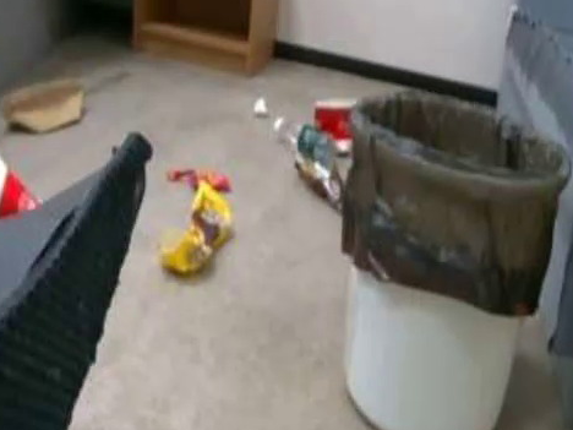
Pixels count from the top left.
Is it the spot at <380, 409> or the spot at <288, 55> that's farther from the camera?
spot at <288, 55>
The spot at <481, 99> vs the spot at <394, 395>: is the first one nearer the camera? Return a boolean.
false
Would the spot at <229, 335> be farther from the viewpoint than the trash can at <442, 277>? Return a boolean.
true
Distance of the spot at <339, 128> from the lens (cm)? Just the number.
140.2
In this picture, how far from the camera is the spot at <295, 59> (cm)? Just the number.
211.9
For the log: distance between the trash can at <442, 277> and the spot at <394, 395> (cm)? Just the number.
12.9
what's the real distance the spot at <339, 128> to the spot at <229, 335>
Measure in cm. Just the number.
68.8
